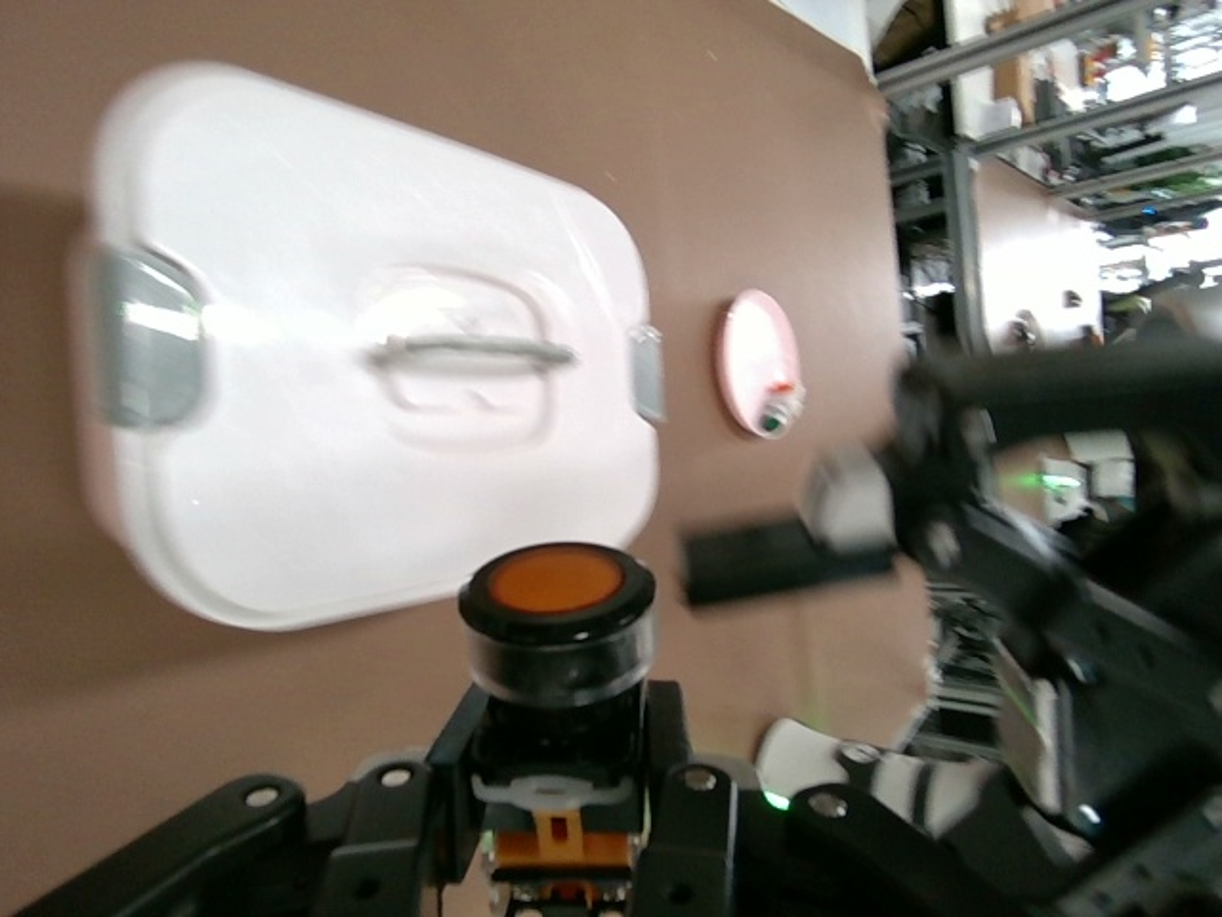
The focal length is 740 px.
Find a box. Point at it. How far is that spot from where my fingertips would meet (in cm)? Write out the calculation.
Where the fingertips would meet: pixel (570, 746), depth ≈ 16.4 cm
Box: pixel (365, 383), depth ≈ 34.3 cm
Forward = object depth − fingertip depth = 34.3 − 16.4 = 17.9 cm
Right of the fingertips ≈ -10.6 cm
Down from the fingertips ≈ -10.1 cm
Total distance = √(forward² + right² + down²) = √(17.9² + (-10.6)² + (-10.1)²) = 23.1 cm
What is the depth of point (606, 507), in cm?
46.9
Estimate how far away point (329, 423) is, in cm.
32.8
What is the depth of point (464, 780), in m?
0.127
